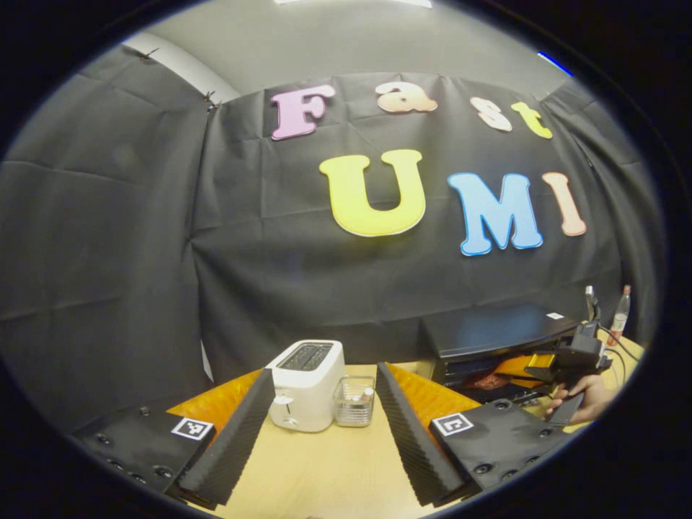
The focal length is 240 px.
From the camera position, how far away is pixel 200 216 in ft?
2.300

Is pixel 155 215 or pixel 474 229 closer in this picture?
pixel 155 215

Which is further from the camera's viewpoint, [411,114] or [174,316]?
[411,114]

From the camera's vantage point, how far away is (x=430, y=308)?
688 millimetres

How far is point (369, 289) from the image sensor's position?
2.336 feet

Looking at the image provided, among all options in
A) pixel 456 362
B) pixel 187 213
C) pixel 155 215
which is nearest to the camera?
pixel 456 362

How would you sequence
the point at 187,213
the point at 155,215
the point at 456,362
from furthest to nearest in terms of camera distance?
the point at 187,213, the point at 155,215, the point at 456,362

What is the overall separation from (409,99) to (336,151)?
45.2 centimetres

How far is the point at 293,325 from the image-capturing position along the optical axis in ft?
2.377

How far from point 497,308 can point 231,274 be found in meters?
0.864

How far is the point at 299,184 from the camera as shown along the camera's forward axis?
74.1cm

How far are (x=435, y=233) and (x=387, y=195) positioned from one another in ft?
0.675

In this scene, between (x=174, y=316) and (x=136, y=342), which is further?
(x=174, y=316)

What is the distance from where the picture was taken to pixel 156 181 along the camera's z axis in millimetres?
531

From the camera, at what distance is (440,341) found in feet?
1.373

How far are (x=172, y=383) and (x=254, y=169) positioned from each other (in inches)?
35.18

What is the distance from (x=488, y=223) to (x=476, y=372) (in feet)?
1.794

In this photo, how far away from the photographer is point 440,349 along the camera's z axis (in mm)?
377

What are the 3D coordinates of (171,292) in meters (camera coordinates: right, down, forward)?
(-0.521, 0.113, 0.545)

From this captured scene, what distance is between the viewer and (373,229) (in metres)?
0.707

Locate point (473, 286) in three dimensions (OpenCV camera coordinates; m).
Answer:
(0.419, 0.097, 0.669)

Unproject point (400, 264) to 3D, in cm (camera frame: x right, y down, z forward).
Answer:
(17.0, 1.9, 70.5)

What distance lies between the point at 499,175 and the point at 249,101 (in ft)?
3.744
